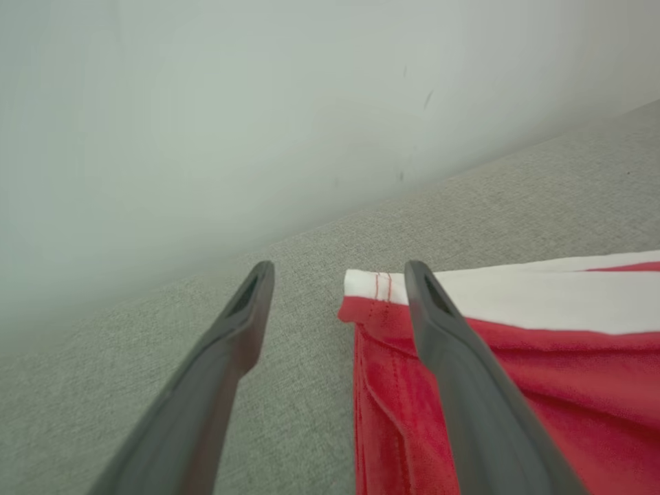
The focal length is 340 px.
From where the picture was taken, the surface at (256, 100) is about 273 mm away.
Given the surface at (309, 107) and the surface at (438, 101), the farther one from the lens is the surface at (438, 101).
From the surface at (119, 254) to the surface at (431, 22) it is 353 mm.
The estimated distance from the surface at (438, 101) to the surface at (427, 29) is 75 mm.
